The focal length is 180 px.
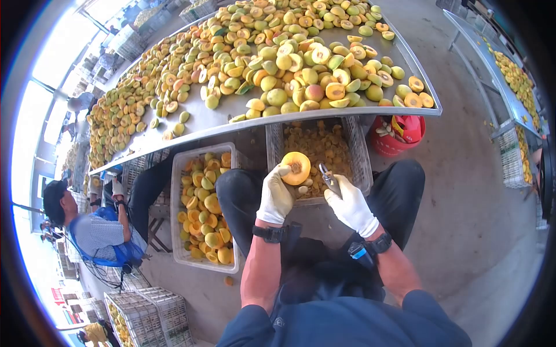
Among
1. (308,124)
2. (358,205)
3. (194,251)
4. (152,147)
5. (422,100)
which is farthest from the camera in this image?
(308,124)

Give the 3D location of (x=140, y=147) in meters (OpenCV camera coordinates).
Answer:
(-0.690, -0.151, 0.637)

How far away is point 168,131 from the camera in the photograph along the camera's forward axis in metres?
0.588

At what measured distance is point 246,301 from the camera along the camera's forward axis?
30.6 cm

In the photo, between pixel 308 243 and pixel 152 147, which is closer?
pixel 308 243

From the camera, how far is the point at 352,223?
0.329m

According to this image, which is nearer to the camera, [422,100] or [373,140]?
[422,100]

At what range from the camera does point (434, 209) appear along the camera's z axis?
0.676 metres

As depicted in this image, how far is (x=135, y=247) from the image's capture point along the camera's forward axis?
2.040 feet

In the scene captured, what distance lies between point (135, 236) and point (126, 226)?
0.068 meters

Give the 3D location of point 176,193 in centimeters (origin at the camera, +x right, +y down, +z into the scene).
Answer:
(-50.0, 6.8, 71.6)

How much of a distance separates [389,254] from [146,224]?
40.84 inches

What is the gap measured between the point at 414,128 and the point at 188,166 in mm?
1008

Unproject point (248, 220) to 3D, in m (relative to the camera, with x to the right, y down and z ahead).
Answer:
(-0.085, 0.100, 0.415)

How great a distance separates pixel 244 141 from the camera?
95.0 cm

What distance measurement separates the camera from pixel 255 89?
1.889ft

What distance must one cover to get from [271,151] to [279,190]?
29.5cm

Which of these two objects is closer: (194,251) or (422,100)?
(422,100)

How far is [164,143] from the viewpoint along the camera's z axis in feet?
1.907

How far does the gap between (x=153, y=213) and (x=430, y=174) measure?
173.9 centimetres

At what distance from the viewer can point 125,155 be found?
0.678 metres

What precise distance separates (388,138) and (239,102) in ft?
1.977

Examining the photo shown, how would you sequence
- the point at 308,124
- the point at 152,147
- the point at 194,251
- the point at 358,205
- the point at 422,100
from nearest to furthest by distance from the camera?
1. the point at 358,205
2. the point at 422,100
3. the point at 152,147
4. the point at 194,251
5. the point at 308,124
